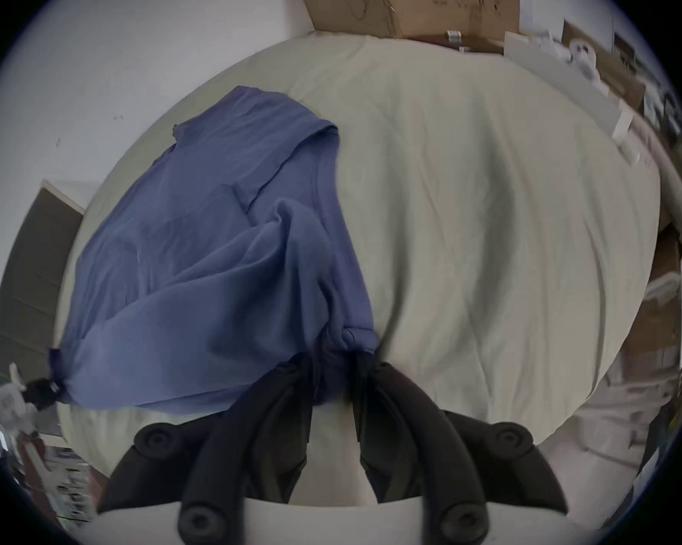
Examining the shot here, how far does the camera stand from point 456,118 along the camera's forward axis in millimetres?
129

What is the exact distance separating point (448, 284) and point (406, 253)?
0.087 feet

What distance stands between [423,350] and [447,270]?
0.133 ft

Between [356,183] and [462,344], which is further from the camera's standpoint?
[356,183]

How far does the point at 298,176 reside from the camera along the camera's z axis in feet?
0.501

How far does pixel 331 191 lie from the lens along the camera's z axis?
0.443 ft

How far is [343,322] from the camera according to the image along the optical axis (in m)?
0.109

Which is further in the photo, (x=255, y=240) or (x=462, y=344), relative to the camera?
(x=255, y=240)

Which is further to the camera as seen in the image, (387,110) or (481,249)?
(387,110)

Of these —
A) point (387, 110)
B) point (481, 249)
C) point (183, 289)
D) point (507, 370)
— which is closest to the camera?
point (507, 370)

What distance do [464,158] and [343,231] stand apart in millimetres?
97

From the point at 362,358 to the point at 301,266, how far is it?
59mm

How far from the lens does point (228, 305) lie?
11.9cm

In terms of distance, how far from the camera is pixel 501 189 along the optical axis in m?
0.105

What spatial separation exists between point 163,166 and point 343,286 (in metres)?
0.320

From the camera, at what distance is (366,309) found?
0.351 feet

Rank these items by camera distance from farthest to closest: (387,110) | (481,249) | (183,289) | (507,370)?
(387,110)
(183,289)
(481,249)
(507,370)

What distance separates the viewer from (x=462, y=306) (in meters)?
0.093

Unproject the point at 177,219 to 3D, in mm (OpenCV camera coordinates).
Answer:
(-155, -50, 164)

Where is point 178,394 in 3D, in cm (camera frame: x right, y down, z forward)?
(-10.6, 8.2, 10.1)

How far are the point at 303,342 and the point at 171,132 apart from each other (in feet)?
1.646

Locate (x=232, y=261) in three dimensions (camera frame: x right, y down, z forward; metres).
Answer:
(-0.072, -0.007, 0.132)

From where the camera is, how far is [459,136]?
123 mm
